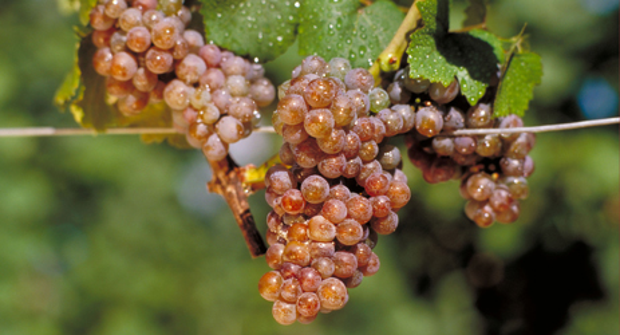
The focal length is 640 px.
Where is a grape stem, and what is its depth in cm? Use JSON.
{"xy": [236, 201], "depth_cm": 31.4}
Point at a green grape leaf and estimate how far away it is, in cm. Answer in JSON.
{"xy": [97, 105], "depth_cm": 34.1}
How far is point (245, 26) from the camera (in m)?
0.301
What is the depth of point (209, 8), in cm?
29.8
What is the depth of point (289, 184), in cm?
24.8
